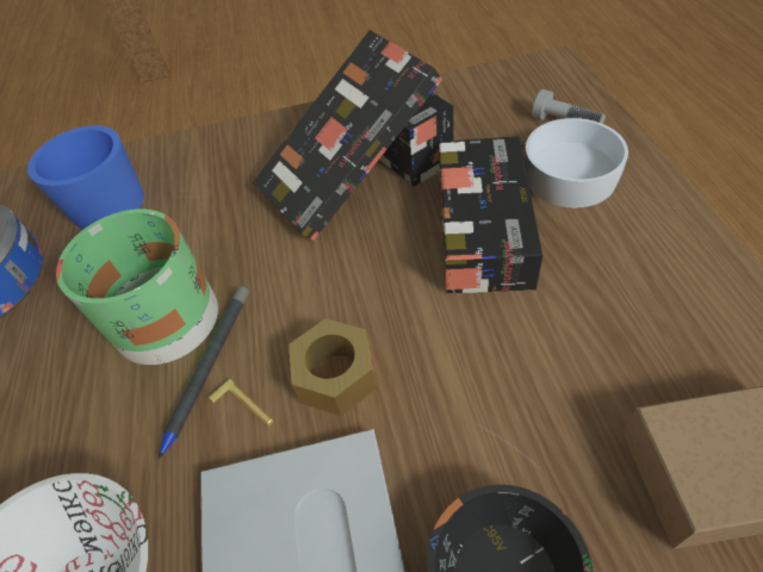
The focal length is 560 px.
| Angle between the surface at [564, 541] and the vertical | 19° |
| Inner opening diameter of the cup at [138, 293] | 2.2 in |
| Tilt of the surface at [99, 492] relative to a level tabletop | 56° |
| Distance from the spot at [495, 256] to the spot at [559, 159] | 4.5 in |
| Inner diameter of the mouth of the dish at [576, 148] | 2.2 in |
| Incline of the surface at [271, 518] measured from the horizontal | 0° |
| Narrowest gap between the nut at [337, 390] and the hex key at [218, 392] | 0.6 in |
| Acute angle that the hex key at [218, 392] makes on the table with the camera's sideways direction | 42° |
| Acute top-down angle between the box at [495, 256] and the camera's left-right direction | 89° |
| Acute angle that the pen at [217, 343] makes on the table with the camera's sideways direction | 75° |
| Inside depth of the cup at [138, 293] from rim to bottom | 2.1 in |
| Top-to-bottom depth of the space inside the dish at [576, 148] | 0.7 in |
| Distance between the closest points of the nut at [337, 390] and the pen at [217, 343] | 1.7 in |
